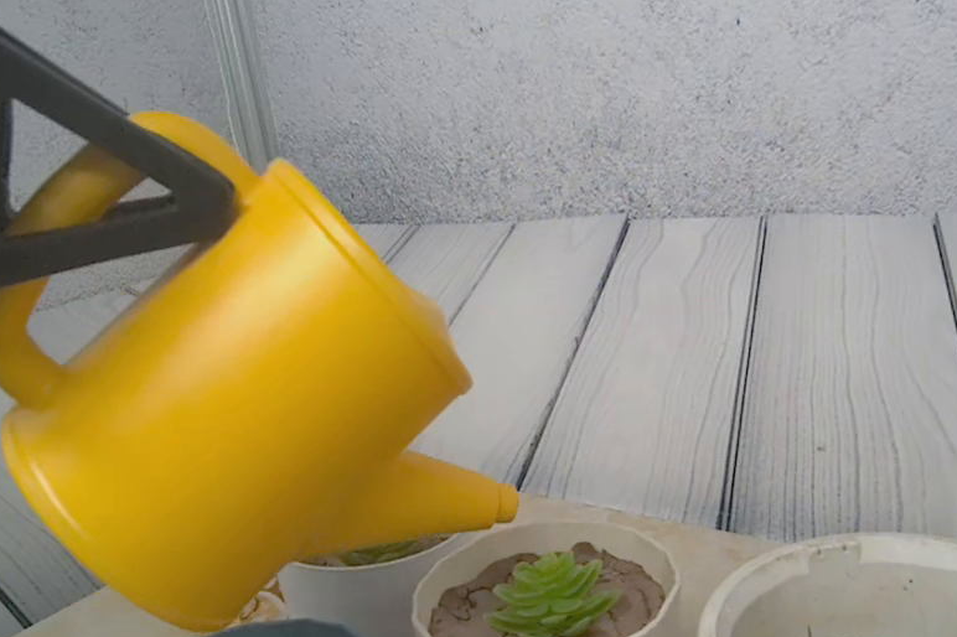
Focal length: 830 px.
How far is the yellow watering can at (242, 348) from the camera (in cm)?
24.1
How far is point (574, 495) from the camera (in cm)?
79.9
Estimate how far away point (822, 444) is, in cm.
65.5
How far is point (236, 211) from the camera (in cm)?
25.3
